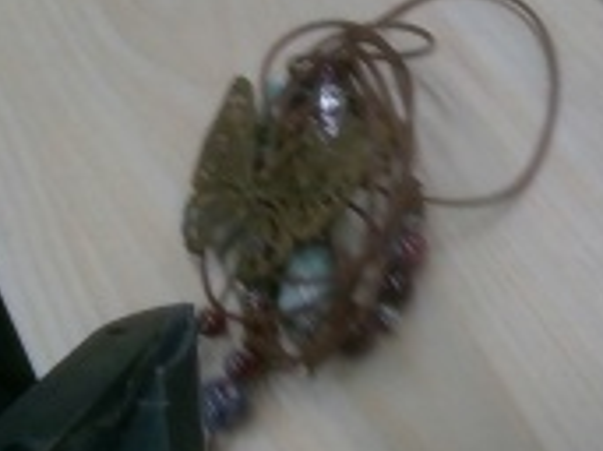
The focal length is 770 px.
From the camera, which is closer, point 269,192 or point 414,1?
point 269,192

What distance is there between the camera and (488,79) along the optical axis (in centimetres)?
15.5

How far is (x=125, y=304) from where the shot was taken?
159 mm

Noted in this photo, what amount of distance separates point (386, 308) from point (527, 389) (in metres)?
0.029

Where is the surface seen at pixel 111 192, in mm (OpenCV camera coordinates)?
(-39, -7, 171)

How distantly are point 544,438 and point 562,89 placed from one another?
6.9cm

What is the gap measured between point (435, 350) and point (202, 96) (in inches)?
3.06

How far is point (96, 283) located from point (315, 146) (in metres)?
0.056

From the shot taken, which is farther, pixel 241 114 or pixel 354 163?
pixel 241 114

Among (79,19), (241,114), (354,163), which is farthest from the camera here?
(79,19)

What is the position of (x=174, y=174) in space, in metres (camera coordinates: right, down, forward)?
(-0.026, -0.010, 0.168)

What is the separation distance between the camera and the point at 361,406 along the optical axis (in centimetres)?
13.5

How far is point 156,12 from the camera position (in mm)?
189

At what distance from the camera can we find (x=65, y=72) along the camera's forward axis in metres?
0.189

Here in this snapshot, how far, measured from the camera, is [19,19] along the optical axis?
0.201 m

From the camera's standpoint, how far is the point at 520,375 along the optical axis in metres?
0.129

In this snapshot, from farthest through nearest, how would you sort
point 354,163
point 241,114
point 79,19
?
point 79,19, point 241,114, point 354,163

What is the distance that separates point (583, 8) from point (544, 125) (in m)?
0.028

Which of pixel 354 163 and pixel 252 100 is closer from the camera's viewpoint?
pixel 354 163

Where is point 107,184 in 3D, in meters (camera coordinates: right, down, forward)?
(-0.040, -0.008, 0.172)

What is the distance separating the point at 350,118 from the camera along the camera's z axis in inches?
5.42

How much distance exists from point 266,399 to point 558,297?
0.056 meters

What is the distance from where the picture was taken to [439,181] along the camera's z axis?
0.149 meters
